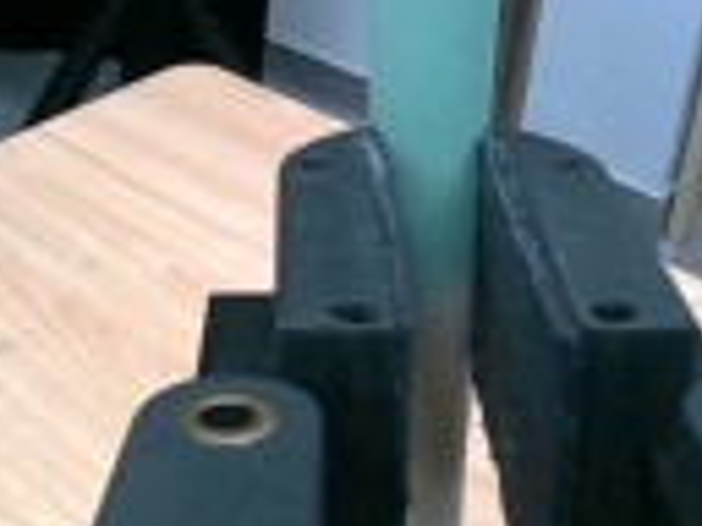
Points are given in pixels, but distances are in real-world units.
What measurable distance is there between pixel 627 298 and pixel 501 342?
0.018 meters

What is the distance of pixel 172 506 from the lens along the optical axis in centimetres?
6.3

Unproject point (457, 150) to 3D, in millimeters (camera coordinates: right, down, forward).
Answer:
(9, -9, 97)

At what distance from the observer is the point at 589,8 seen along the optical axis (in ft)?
5.389

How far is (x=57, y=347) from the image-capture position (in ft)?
1.776

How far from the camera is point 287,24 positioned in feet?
6.367

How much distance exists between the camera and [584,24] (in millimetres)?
1659

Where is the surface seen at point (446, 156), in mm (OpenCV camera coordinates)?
(8, -9, 97)

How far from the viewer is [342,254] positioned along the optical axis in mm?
84

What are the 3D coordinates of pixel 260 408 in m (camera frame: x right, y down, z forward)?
(-0.005, 0.008, 0.071)

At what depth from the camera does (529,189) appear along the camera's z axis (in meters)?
0.093

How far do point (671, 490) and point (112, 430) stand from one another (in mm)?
449

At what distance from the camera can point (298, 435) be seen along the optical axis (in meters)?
0.068

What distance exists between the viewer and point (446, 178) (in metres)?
0.098
